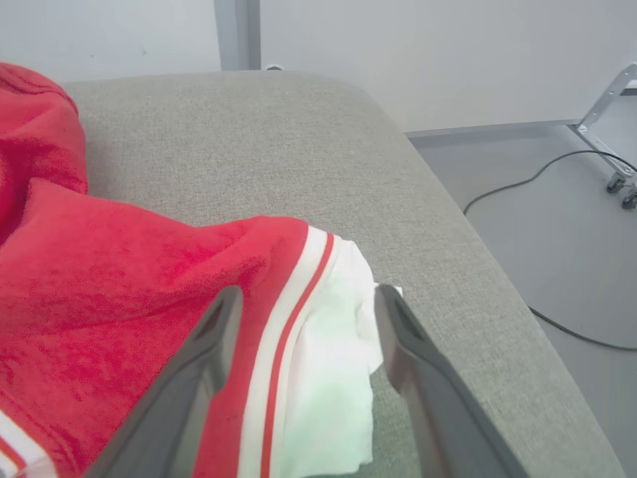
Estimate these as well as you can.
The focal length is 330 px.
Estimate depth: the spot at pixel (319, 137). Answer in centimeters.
Around 28.1 cm.
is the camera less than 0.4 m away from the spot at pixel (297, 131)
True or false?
true
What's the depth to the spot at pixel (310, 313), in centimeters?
Its depth is about 14.6 cm.
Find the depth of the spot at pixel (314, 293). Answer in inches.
5.7 in.
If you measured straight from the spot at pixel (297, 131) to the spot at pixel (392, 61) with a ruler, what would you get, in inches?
Straight line: 16.3 in.
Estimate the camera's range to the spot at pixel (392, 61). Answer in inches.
About 23.4 in.
